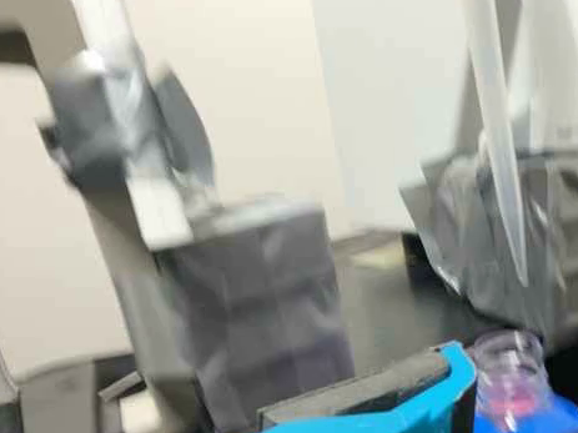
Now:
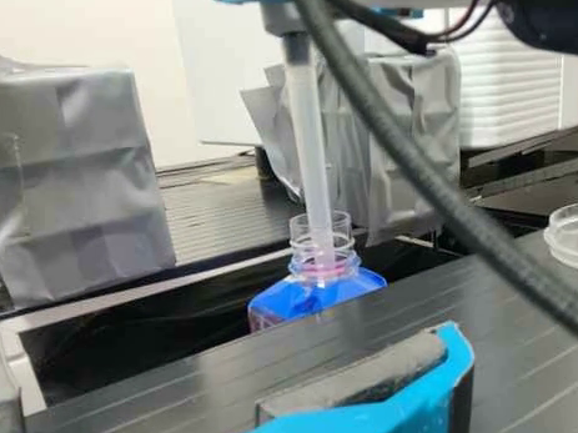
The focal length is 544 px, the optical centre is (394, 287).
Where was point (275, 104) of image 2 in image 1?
[431, 197]
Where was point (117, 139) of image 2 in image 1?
[308, 269]
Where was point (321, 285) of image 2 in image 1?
[514, 424]
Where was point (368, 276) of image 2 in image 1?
[563, 408]
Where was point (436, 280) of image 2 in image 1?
out of view
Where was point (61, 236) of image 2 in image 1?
[258, 366]
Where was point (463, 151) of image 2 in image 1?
out of view
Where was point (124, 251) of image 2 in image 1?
[310, 375]
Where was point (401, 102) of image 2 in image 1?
out of view
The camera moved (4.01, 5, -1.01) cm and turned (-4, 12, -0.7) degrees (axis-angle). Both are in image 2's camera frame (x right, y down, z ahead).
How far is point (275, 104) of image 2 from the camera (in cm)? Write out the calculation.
Same point in image 1: (431, 197)
Lens distortion: small
Without the rotation = (431, 197) rotated by (4, -12, 0.7) degrees = (318, 156)
Parallax in y = 156 − 104 = 52 px
Pixels from centre = 156 − 287 = -131 px
Depth = (focal length × move down − pixels from centre × move ahead) / parallax = (544 × 5 − (-131) × (-1.01)) / 52 = (2720 − 132.31) / 52 = 2587.69 / 52 = 49.8 cm
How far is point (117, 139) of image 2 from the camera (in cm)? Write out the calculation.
Same point in image 1: (308, 269)
Lens distortion: small
Without the rotation = (308, 269) rotated by (4, -12, 0.7) degrees = (185, 227)
Parallax in y = 227 − 139 = 88 px
Pixels from centre = 227 − 287 = -60 px
Depth = (focal length × move down − pixels from centre × move ahead) / parallax = (544 × 5 − (-60) × (-1.01)) / 88 = (2720 − 60.6) / 88 = 2659.4 / 88 = 30.2 cm
